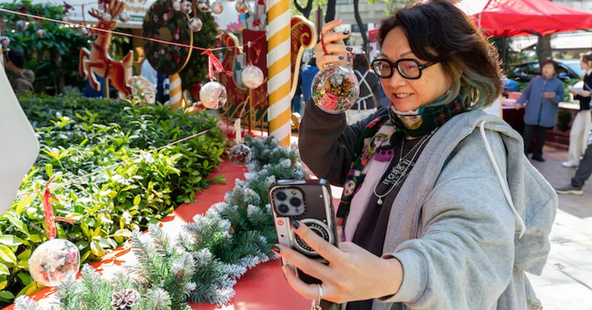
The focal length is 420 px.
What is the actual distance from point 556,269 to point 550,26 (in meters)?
4.83

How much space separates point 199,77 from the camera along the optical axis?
5.99m

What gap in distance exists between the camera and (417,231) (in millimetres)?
1051

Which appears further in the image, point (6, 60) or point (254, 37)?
point (6, 60)

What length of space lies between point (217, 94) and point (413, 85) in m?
1.84

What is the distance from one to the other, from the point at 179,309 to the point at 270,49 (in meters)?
2.68

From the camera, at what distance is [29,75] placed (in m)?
6.90

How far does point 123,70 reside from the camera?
594cm

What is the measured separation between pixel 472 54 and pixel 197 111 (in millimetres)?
4283

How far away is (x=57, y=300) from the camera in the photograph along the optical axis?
4.92 ft

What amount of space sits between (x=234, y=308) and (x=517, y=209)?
1217mm

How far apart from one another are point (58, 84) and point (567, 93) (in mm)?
12226

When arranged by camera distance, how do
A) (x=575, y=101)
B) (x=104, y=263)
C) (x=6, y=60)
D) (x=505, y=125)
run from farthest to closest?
(x=575, y=101) → (x=6, y=60) → (x=104, y=263) → (x=505, y=125)

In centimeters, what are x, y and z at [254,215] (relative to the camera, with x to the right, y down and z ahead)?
(-21, 31, 216)

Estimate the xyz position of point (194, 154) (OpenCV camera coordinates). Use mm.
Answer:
(-849, -8, 3533)

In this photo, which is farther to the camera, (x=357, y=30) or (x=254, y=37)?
(x=357, y=30)

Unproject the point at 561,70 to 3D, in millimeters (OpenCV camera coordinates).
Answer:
(8199, -2604, 13078)

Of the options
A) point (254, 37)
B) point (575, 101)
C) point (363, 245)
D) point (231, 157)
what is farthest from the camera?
point (575, 101)

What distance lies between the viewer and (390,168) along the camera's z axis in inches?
51.5

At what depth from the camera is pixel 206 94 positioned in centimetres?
283

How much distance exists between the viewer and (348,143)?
1.61 meters

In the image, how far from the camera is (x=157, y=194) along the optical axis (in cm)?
285

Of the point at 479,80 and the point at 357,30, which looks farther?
the point at 357,30
